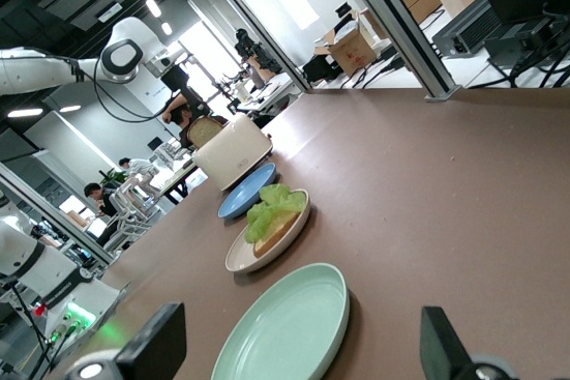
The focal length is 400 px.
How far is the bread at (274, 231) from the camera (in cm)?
69.0
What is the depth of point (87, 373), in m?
0.103
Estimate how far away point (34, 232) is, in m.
1.077
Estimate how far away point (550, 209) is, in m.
0.364
